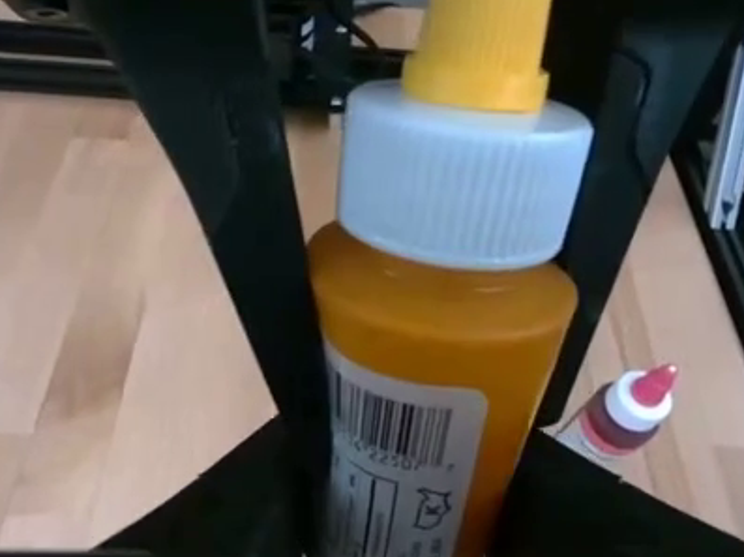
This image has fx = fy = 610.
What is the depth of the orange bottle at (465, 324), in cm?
7.4
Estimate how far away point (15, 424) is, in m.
0.363
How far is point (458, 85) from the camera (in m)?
0.065
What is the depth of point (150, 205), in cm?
46.6
